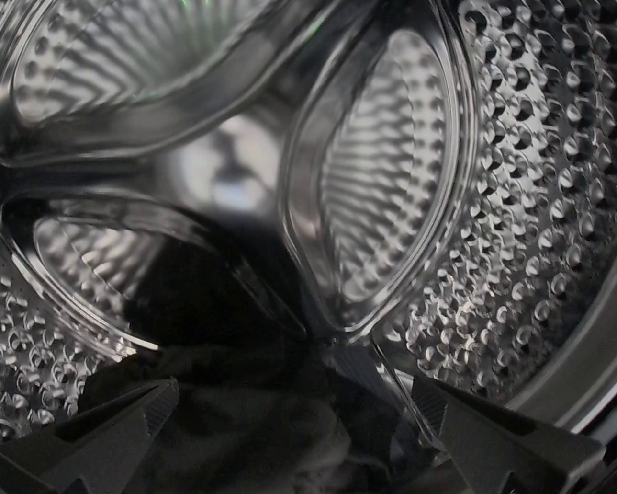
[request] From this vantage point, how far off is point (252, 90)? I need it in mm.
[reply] Around 155 millimetres.
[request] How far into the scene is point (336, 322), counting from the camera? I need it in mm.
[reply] It's about 293 millimetres away.
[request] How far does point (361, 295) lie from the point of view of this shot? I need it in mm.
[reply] Estimated at 291 millimetres.
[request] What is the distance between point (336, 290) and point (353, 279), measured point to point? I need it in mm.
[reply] The distance is about 24 millimetres.
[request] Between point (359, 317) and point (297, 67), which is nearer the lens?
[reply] Point (297, 67) is nearer.
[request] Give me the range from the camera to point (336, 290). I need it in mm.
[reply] Depth: 277 millimetres.
